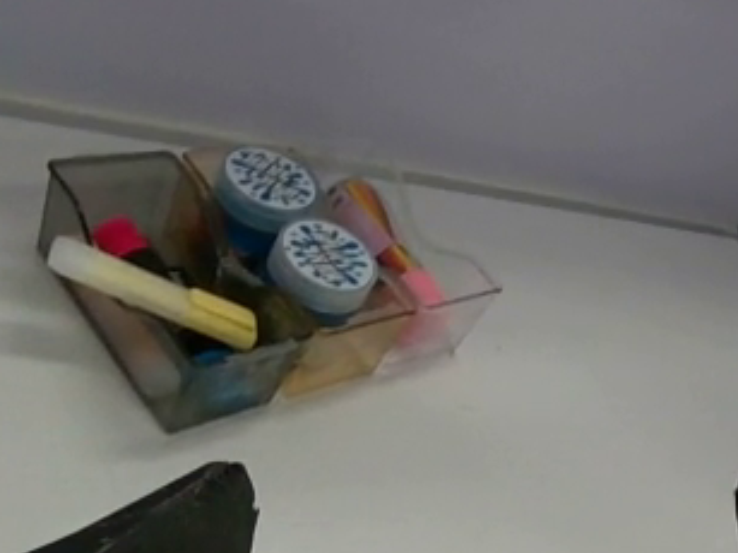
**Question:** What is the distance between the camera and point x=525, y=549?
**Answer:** Its depth is about 0.568 metres.

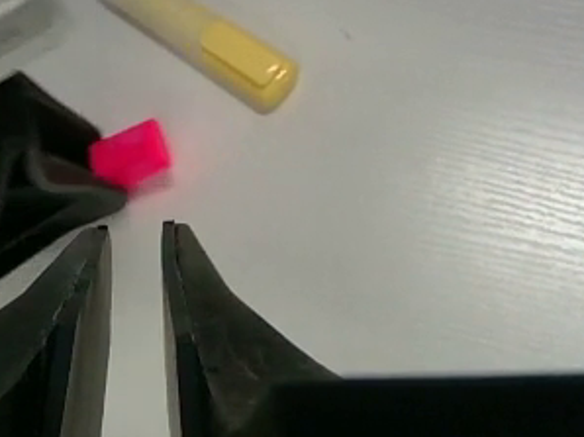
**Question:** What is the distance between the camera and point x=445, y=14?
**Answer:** Its depth is about 0.343 metres.

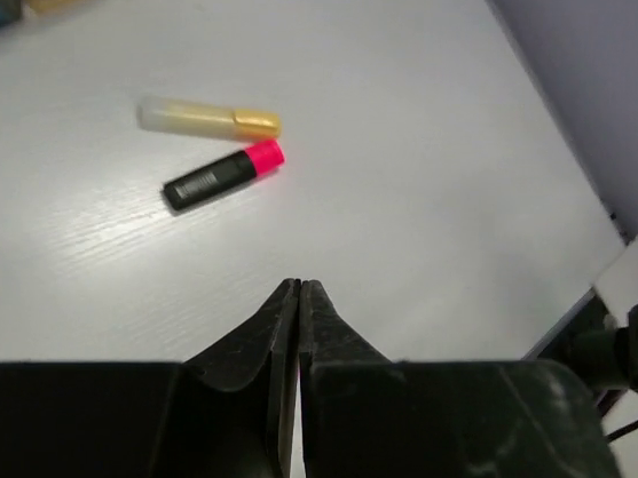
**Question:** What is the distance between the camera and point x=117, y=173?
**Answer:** Its depth is about 0.330 metres.

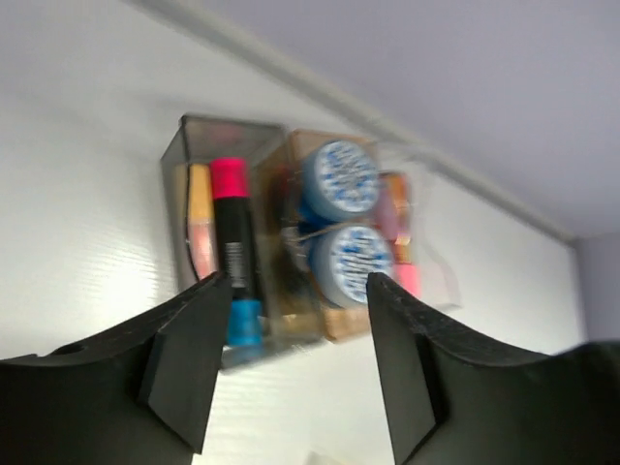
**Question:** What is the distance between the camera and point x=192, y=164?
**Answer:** Its depth is about 0.285 metres.

